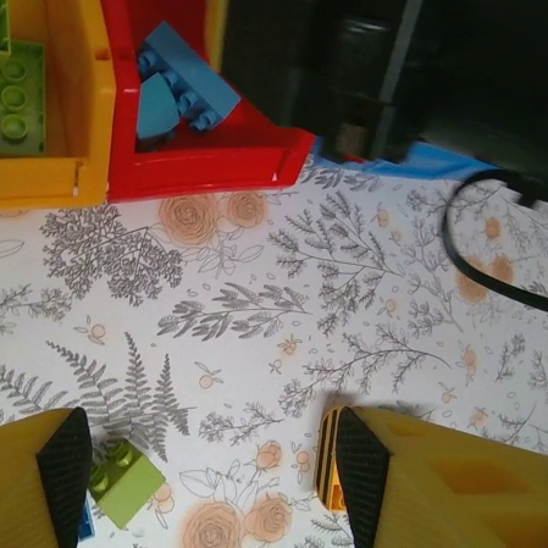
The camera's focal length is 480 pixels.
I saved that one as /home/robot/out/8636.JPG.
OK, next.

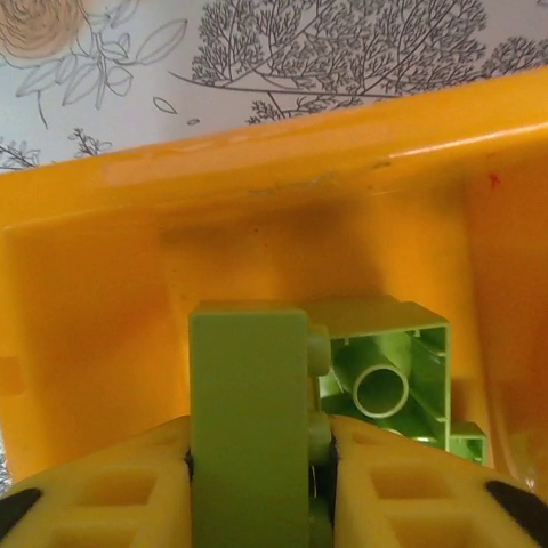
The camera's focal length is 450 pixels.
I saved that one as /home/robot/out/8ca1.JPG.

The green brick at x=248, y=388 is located 0.029 metres from the end effector's fingertips.
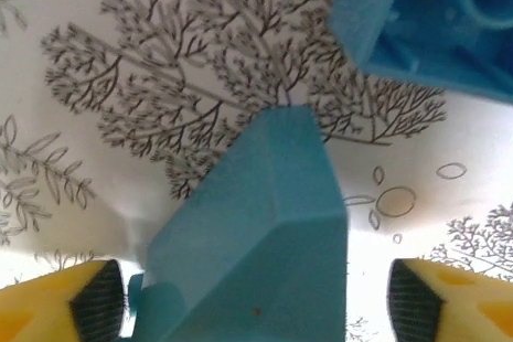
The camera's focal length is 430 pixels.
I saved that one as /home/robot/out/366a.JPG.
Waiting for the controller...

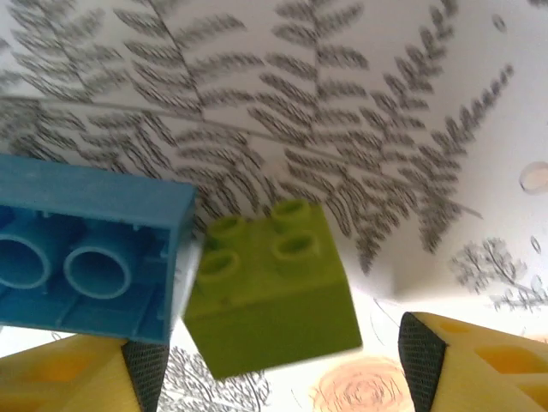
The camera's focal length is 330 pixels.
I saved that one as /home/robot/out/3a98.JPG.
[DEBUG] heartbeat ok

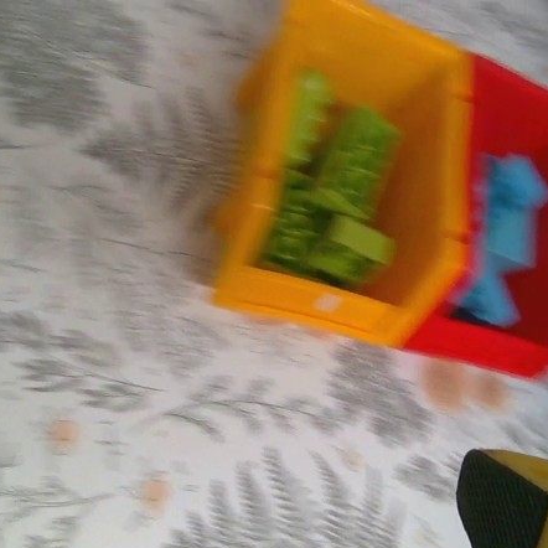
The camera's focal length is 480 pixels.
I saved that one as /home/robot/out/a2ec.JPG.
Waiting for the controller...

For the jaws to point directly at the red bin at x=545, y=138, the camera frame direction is up.
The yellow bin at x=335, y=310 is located 0.191 metres from the end effector's fingertips.
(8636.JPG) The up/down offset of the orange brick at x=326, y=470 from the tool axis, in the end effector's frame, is 0.185 metres down.
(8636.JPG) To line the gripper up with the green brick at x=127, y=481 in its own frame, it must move 0.131 metres down.
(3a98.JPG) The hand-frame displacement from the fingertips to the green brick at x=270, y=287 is 0.003 metres left, 0.032 metres up and 0.021 metres back.
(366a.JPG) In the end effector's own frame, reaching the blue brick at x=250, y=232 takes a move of 0.001 metres left, 0.028 metres up and 0.018 metres back.
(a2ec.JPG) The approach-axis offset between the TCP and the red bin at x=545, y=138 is 0.285 metres.
